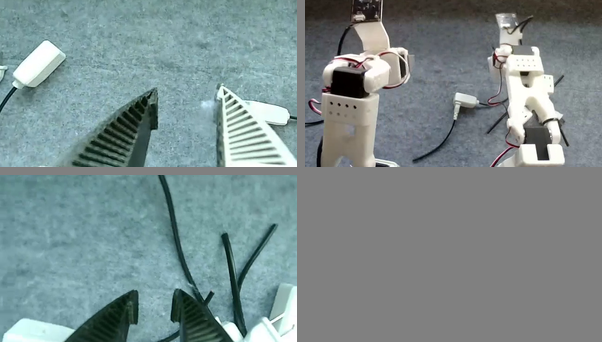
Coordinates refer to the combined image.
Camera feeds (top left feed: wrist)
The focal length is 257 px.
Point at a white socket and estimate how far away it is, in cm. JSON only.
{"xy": [39, 63], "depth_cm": 25.9}
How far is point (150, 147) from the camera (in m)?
0.282
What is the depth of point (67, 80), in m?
0.284
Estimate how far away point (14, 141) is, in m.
0.266
